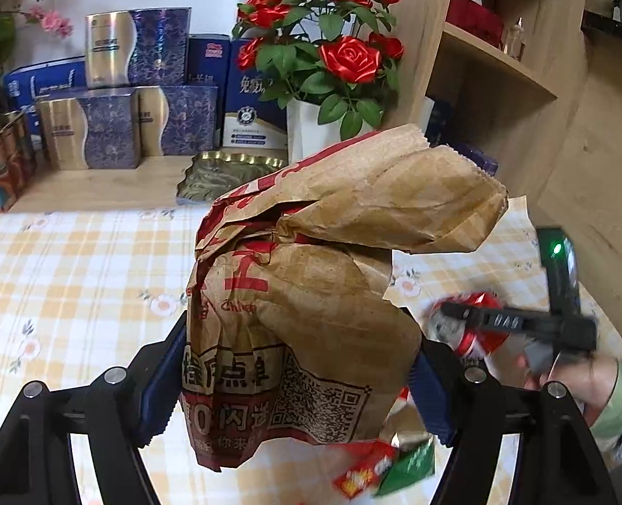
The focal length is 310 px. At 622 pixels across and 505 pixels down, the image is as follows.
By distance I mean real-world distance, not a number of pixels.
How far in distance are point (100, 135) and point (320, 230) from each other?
610 mm

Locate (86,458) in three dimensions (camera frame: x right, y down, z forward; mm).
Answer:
(-181, 178, 166)

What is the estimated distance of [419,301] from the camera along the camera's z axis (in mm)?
400

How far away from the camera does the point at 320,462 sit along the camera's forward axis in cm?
22.4

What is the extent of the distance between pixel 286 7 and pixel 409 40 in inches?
8.81

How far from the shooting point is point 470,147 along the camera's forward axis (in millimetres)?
764

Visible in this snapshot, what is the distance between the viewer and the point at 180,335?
0.301 ft

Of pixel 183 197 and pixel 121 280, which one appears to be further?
pixel 183 197

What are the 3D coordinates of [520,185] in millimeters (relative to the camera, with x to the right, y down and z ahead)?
(553, -163, 674)

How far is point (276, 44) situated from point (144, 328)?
0.39 m

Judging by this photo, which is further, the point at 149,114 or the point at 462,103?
the point at 462,103

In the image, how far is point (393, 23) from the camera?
357 mm

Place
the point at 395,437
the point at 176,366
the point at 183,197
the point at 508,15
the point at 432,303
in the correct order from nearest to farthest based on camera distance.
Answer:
the point at 176,366, the point at 395,437, the point at 432,303, the point at 183,197, the point at 508,15

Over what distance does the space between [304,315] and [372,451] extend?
19.8 cm

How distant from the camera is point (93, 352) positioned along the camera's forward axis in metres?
0.24

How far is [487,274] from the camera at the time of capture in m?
0.47

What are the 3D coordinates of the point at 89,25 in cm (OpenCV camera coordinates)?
(-40.6, -41.3, 34.9)

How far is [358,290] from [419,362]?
32mm

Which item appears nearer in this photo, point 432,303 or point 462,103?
point 432,303

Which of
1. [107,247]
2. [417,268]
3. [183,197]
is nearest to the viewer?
[107,247]

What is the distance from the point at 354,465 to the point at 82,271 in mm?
360

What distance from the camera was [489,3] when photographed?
0.57 meters

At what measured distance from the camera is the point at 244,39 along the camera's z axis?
20.58 inches
